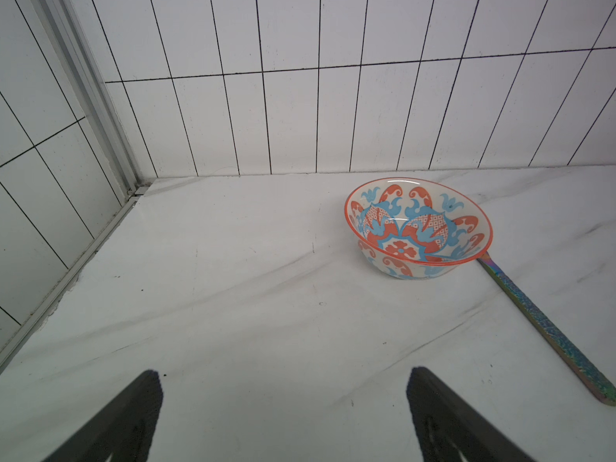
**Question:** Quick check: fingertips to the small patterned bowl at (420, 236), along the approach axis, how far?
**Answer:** Approximately 181mm.

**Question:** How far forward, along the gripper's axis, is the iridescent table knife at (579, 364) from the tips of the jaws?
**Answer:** The iridescent table knife at (579, 364): 61mm.

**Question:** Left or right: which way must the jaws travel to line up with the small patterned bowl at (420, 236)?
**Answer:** The answer is right.

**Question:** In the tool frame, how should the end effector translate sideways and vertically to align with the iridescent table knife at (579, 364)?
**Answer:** Move the gripper 213mm right and 73mm down.

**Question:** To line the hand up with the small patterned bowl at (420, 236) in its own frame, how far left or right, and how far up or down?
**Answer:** The gripper should go 154mm right and 42mm down.

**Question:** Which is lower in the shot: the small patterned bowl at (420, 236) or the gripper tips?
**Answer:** The gripper tips are lower in the shot.

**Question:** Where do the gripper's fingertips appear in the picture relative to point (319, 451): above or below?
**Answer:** The gripper's fingertips appear above point (319, 451) in the picture.

